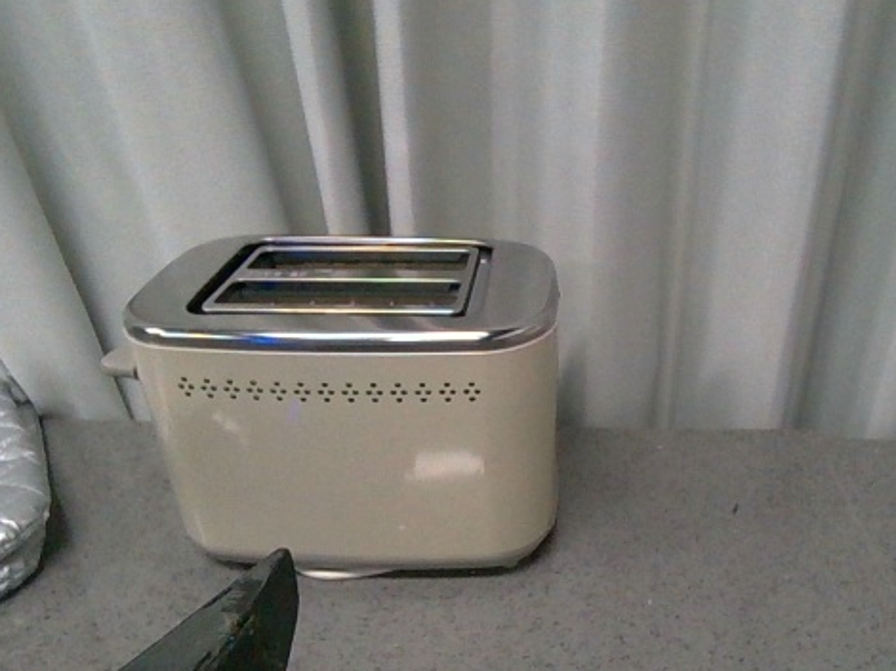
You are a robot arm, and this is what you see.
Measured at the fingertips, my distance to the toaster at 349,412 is 13.4 inches.
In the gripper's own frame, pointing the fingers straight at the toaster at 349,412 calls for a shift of 4.3 inches to the left and 5.8 inches down.
